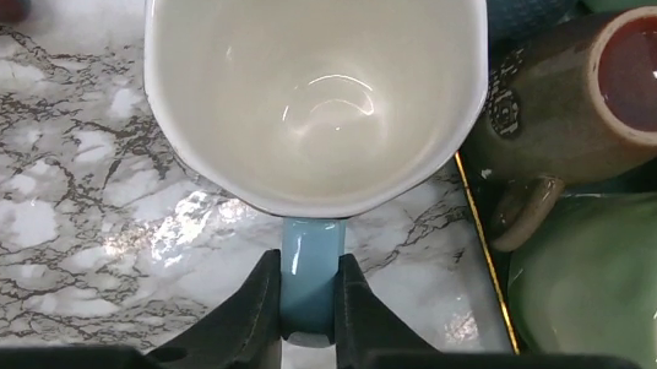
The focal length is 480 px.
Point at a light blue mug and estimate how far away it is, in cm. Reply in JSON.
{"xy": [318, 36], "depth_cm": 13.2}
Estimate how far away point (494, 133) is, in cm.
18.8
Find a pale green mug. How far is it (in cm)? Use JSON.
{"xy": [617, 277], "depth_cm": 15.3}
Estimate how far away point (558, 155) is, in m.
0.165
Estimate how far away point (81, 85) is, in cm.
21.9
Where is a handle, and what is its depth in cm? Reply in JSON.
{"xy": [524, 205], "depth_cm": 18.8}
